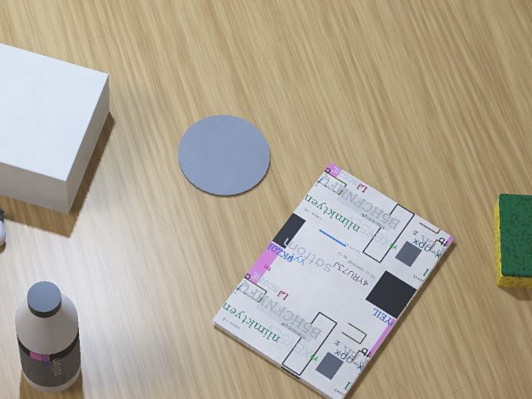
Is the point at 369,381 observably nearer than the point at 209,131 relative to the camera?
Yes

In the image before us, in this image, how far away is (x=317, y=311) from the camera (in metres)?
1.649

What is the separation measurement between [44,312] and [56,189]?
0.703ft

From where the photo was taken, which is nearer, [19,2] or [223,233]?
[223,233]

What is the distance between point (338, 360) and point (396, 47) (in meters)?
0.380

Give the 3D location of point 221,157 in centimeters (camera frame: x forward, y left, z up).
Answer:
(172.9, 4.6, 4.4)

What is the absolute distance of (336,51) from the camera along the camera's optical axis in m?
1.806

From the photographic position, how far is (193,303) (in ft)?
5.423

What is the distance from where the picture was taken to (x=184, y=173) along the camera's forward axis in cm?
171.7

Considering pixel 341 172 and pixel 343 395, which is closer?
pixel 343 395

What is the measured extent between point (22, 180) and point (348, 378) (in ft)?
1.236

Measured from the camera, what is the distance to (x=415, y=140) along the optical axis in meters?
1.760

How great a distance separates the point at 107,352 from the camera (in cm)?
162.2

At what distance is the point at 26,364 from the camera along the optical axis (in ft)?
5.110

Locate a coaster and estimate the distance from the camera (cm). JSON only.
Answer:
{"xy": [224, 155], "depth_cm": 173.0}

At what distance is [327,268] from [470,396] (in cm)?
19.1

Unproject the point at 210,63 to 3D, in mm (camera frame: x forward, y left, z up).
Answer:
(1786, 59, 146)

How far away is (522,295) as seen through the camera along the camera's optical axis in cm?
168.4
